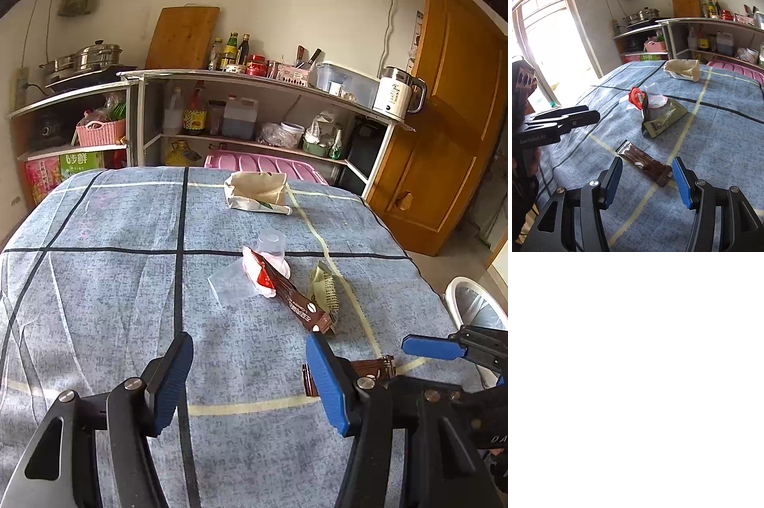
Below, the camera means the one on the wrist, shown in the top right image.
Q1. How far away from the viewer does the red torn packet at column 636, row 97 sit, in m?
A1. Roughly 0.216 meters from the viewpoint.

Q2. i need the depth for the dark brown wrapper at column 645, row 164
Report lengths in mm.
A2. Approximately 144 millimeters.

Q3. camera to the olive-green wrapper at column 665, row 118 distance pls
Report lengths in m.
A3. I'd say 0.184 meters.

